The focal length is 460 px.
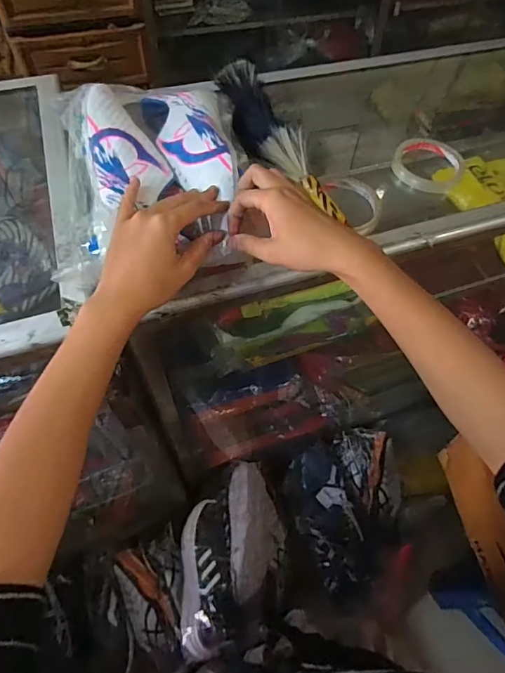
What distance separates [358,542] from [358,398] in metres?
0.34

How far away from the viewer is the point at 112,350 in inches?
14.26

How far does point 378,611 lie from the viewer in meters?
1.11

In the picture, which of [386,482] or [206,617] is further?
[386,482]

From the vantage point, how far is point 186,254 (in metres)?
0.40

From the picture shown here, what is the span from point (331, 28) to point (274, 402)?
1.56 m

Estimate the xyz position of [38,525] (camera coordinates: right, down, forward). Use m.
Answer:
(-0.136, 0.118, 0.317)

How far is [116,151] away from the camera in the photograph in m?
0.45

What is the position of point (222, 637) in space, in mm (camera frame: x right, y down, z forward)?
(-58, 585, 1002)

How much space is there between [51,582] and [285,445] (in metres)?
0.60

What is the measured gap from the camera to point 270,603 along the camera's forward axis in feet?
3.60

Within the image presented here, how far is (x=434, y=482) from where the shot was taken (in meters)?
1.28

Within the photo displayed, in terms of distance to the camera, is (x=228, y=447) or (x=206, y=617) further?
(x=228, y=447)

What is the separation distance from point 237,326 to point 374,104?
2.37 meters

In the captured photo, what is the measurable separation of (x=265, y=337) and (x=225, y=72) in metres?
0.35

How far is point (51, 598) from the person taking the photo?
1075 millimetres

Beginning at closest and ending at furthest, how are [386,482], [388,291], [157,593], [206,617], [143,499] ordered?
[388,291], [206,617], [157,593], [386,482], [143,499]

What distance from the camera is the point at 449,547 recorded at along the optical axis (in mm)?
1227

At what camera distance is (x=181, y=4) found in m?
1.51

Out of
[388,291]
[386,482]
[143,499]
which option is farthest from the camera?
[143,499]

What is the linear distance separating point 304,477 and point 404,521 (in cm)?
28.1

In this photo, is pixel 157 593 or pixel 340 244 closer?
pixel 340 244

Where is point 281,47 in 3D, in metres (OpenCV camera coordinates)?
(0.121, -1.194, 1.734)
